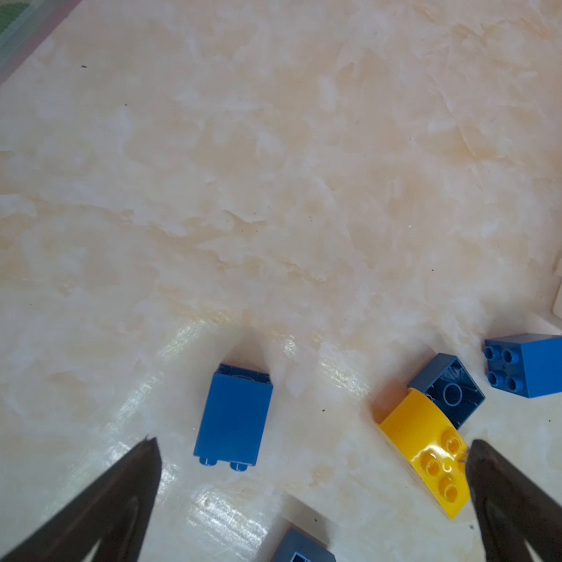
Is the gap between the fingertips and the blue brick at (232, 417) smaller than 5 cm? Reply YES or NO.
NO

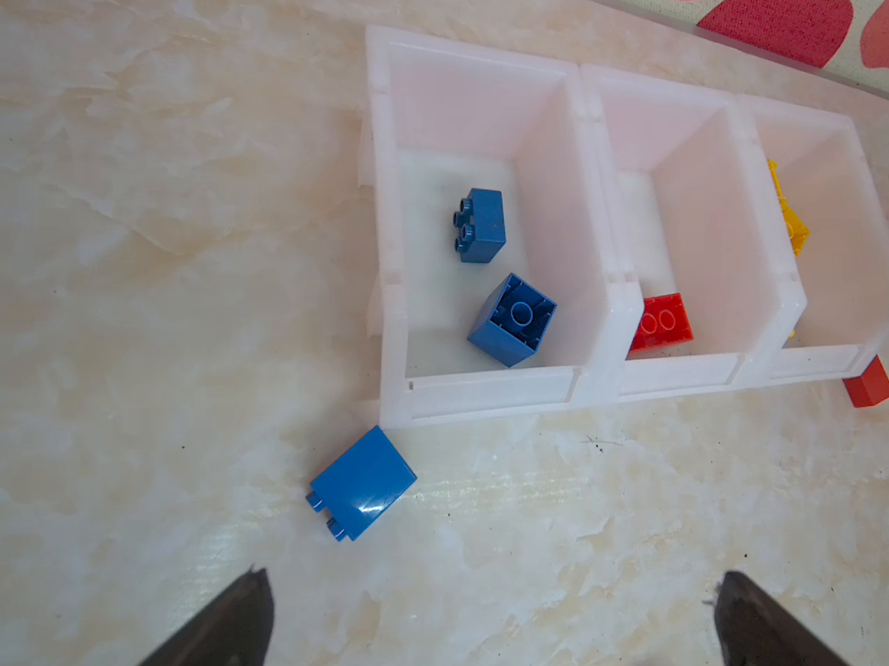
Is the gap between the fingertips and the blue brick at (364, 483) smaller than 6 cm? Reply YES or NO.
NO

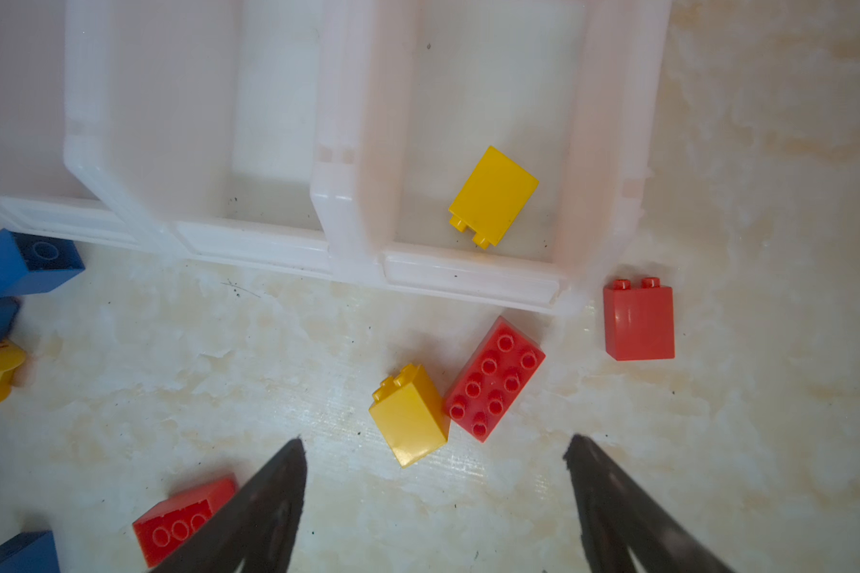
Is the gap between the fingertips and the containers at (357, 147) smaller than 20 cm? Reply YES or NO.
YES

